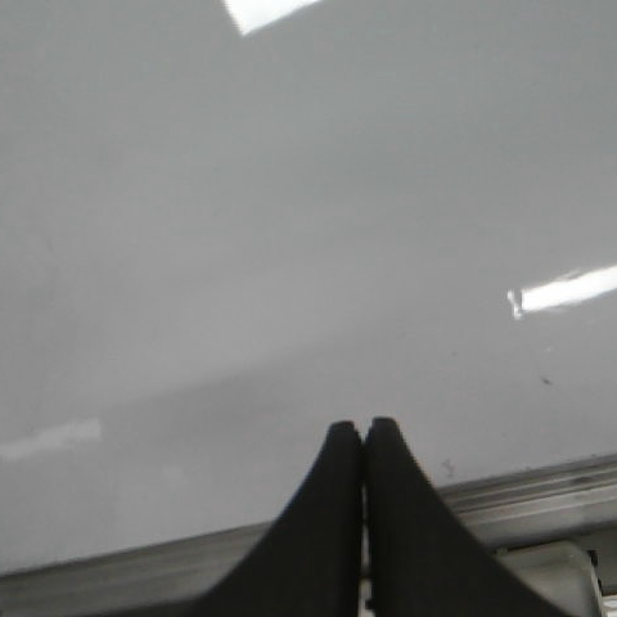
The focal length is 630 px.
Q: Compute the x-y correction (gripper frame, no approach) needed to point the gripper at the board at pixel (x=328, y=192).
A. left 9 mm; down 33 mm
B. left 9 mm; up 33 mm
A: B
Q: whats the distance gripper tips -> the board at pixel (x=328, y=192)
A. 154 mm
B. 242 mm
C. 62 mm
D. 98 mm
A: D
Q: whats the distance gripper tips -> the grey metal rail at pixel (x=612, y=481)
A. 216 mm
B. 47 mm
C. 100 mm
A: C
